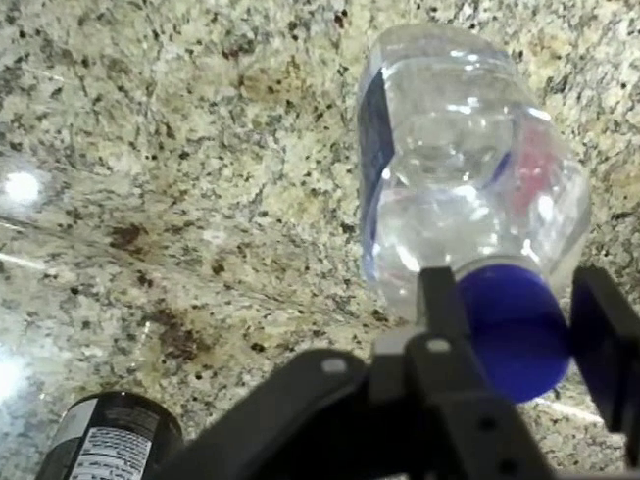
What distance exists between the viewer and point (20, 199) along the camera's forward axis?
41.3cm

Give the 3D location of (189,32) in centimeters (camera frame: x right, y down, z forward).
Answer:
(-7.3, -11.8, 42.1)

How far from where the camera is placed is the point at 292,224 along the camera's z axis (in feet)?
1.579

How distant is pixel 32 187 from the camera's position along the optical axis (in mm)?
430

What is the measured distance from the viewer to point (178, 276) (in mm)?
387

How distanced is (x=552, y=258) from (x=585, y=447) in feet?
0.939

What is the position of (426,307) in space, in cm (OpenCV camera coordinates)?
(2.2, 1.4, 14.4)

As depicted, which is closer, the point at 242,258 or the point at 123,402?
the point at 123,402

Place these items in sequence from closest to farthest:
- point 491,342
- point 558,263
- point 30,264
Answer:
point 491,342 → point 558,263 → point 30,264

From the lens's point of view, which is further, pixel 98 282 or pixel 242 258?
pixel 242 258

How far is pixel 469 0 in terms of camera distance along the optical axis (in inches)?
16.00

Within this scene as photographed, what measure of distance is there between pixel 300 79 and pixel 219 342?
16.2 centimetres

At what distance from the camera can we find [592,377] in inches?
6.00

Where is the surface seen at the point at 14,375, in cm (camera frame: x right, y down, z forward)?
(-16.1, 7.2, 39.9)

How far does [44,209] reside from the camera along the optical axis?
1.363 ft

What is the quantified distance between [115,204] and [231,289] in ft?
0.334

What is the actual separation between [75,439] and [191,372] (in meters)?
0.065

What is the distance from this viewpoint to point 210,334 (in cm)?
38.4

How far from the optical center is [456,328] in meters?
0.134

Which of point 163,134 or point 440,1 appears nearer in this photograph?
point 440,1

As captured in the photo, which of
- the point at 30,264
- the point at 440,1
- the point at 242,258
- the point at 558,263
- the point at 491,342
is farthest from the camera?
the point at 242,258

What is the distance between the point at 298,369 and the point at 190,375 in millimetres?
292

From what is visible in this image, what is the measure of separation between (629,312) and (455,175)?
66 millimetres
